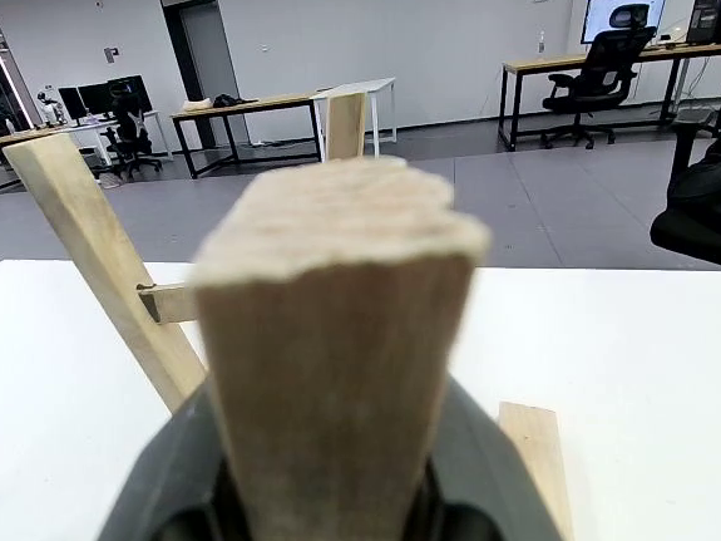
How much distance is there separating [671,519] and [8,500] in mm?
419

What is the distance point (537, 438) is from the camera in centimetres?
23.0

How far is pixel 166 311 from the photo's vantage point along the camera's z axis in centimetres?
16.7

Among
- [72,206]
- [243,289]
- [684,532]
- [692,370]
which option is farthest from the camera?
[692,370]

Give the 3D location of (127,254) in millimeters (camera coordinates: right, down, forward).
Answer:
(-102, -7, 163)

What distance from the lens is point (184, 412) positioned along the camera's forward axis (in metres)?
0.065

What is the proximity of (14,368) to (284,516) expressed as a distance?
0.459 metres

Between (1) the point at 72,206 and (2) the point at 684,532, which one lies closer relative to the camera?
(1) the point at 72,206

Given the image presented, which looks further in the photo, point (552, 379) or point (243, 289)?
point (552, 379)

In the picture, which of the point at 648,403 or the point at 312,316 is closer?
the point at 312,316

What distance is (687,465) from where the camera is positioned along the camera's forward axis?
8.66 inches

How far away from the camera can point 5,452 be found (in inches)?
11.03

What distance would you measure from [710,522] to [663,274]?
0.768ft

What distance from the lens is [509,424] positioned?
23.8cm

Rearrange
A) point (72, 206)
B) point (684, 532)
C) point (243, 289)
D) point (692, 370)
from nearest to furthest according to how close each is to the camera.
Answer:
point (243, 289) → point (72, 206) → point (684, 532) → point (692, 370)

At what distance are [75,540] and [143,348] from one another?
6.54 inches

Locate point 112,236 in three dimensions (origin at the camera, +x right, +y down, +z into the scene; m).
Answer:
(-0.105, -0.014, 0.157)

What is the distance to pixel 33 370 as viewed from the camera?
1.172ft

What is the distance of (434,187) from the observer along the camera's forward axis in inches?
2.50

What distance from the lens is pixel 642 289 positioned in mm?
352

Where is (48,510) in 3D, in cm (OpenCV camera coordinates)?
(-21.2, 16.2, 23.7)

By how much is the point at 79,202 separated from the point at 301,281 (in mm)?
144

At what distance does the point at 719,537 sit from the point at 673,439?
5.6cm
